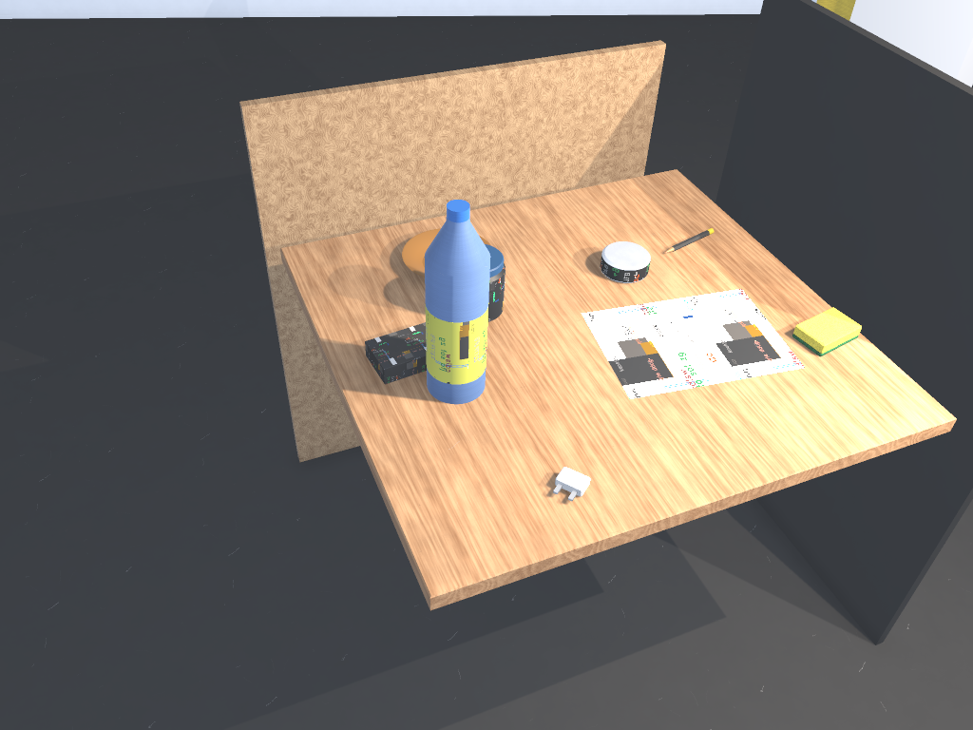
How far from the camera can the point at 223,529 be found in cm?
197.6

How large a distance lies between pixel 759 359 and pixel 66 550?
1505mm

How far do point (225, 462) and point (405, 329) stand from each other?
3.118 ft

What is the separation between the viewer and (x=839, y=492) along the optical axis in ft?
5.913

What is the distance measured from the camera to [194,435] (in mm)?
2185

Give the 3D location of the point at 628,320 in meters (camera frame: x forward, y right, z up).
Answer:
(1.455, 0.234, 0.073)

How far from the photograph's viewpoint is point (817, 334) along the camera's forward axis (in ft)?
4.611

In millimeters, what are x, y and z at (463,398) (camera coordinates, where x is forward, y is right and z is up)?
(1291, -34, -49)

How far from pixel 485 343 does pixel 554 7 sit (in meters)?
3.518

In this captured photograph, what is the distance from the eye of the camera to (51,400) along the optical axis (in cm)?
226.0

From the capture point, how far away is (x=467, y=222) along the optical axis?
3.703 ft

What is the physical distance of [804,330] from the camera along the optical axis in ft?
4.632

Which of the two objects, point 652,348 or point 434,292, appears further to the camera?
point 652,348

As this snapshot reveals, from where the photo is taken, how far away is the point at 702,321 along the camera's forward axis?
145.9 centimetres

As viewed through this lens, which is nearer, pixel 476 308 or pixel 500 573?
pixel 500 573

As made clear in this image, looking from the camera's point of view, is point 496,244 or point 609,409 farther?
point 496,244

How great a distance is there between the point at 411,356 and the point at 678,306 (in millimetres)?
474
